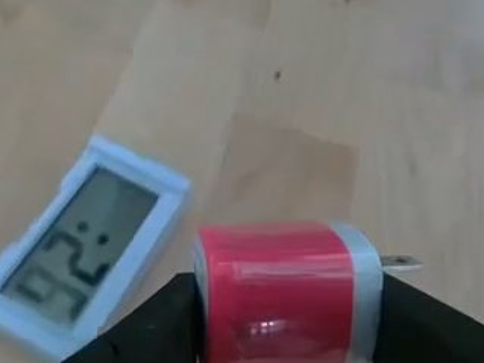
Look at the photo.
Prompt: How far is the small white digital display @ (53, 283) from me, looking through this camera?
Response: around 13.0 cm

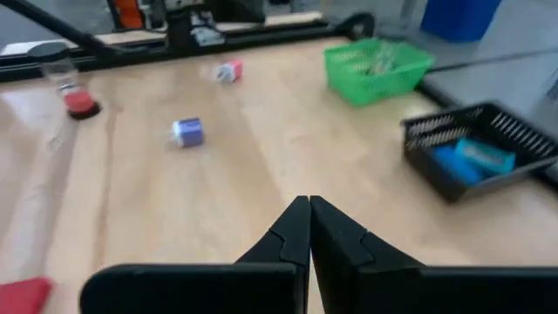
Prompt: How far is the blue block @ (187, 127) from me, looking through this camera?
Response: around 36.6 cm

